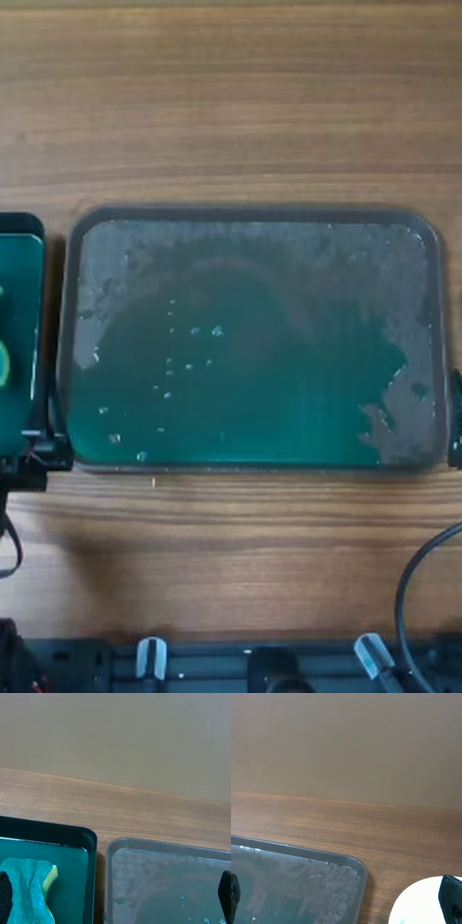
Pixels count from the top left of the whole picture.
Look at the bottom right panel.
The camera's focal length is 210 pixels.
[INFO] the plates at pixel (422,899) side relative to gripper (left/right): Right.
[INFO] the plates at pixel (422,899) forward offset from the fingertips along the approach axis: 13.8 centimetres.
